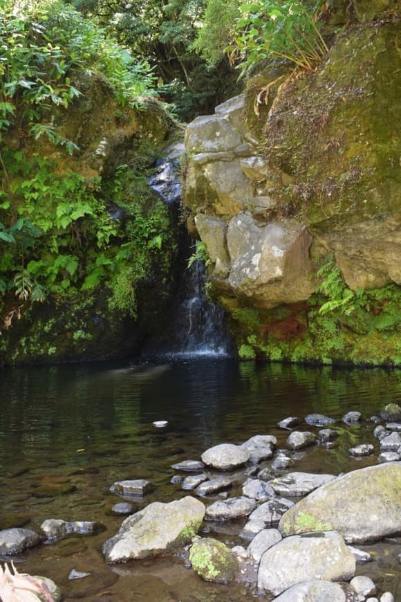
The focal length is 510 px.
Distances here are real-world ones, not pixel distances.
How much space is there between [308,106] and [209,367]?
538cm

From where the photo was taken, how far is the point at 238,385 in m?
8.02

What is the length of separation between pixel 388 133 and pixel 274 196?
2268 millimetres

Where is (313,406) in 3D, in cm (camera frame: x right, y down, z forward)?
(137, 128, 614)

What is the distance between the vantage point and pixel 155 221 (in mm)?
12516

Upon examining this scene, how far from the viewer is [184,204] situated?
10.4m

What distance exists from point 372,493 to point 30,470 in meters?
2.78

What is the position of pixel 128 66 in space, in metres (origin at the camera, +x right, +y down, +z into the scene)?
(-2.00, -6.47, 13.97)

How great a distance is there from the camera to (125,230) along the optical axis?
12.6 metres

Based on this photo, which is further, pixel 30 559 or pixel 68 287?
pixel 68 287

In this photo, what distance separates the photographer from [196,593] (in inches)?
97.1

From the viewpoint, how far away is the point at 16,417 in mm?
6324

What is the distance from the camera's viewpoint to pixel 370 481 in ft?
10.00

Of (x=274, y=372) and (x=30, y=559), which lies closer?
(x=30, y=559)

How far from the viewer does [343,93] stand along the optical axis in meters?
7.12

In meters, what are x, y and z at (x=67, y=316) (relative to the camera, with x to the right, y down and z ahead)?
(-3.24, 0.38, 12.28)

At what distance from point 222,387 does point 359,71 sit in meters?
4.96

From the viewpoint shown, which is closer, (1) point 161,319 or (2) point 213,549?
(2) point 213,549

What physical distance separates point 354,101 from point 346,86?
0.26 metres

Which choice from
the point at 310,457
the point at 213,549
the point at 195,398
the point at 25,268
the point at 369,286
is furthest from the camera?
the point at 25,268

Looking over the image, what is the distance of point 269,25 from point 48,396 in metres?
6.47

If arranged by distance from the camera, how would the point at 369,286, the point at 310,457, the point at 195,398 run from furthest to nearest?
1. the point at 369,286
2. the point at 195,398
3. the point at 310,457

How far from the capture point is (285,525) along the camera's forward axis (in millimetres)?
2918
